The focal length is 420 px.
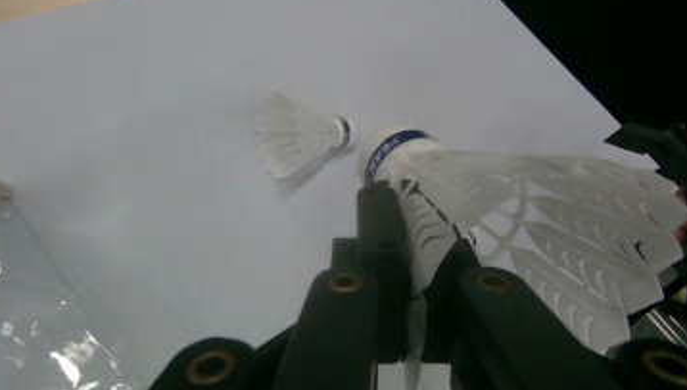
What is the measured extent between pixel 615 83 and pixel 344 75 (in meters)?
0.524

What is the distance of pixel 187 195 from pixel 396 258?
0.252 meters

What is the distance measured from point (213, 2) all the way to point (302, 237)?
0.756 ft

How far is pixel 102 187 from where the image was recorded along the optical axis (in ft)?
0.939

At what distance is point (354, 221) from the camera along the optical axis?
33.5cm

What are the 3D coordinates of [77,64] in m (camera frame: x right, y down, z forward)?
(-0.199, -0.098, 0.314)

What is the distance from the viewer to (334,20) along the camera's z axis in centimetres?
41.7

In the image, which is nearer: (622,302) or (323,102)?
(622,302)

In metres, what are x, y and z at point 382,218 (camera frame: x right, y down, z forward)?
(0.009, 0.005, 0.096)

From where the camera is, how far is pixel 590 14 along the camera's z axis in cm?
67.3

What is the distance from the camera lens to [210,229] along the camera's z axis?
298 millimetres

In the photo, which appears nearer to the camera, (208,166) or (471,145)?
(208,166)

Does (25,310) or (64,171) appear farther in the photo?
(64,171)

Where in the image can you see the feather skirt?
(524,219)

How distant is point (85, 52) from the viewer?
319 mm

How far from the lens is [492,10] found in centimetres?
50.9

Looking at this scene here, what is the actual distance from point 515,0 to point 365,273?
2.239 ft

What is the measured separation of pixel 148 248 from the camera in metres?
0.280
